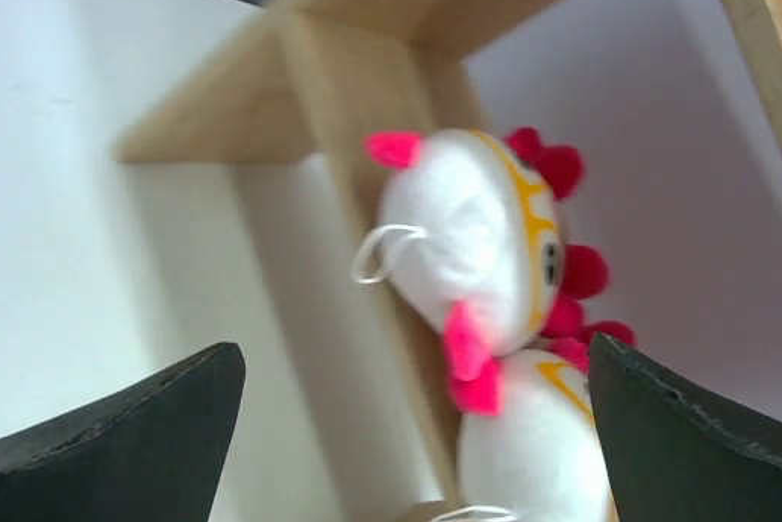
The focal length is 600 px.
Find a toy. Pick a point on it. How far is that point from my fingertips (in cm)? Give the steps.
Where the fingertips would meet: pixel (413, 352), depth: about 14.9 cm
Toy: pixel (478, 255), depth: about 29.0 cm
Ahead = object depth - fingertip depth = 29.0 - 14.9 = 14.1 cm
Right of the fingertips: about 2.6 cm
Down from the fingertips: about -2.8 cm
Distance = sqrt(ahead^2 + right^2 + down^2) = sqrt(14.1^2 + 2.6^2 + (-2.8)^2) = 14.6 cm
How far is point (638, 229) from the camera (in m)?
0.515
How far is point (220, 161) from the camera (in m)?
0.536
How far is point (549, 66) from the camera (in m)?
0.537
